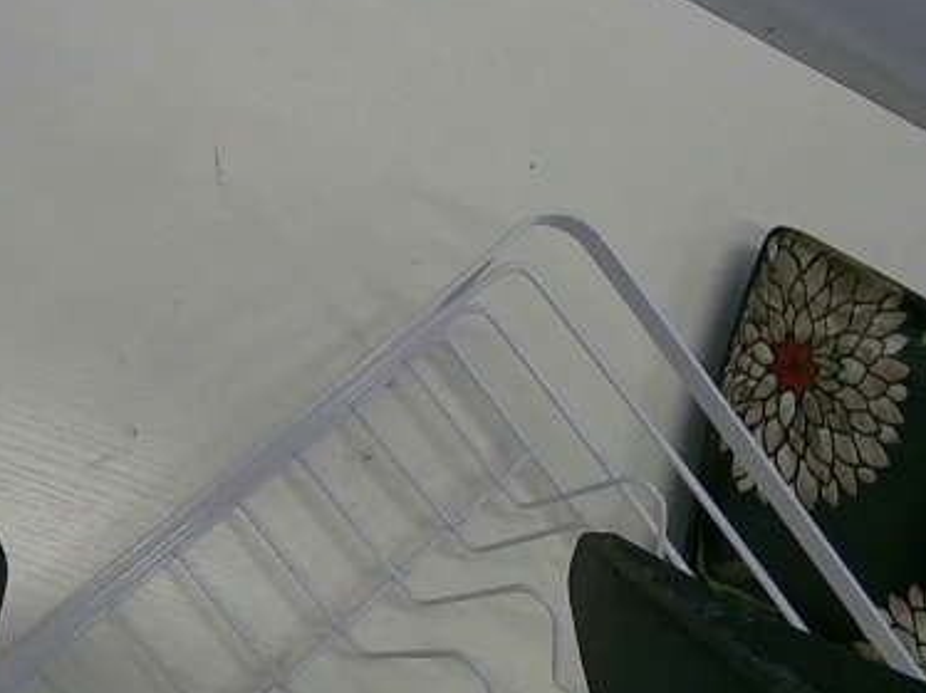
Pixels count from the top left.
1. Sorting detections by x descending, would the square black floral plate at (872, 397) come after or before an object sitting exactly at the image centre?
before
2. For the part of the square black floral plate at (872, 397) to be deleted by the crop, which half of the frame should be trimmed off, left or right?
right
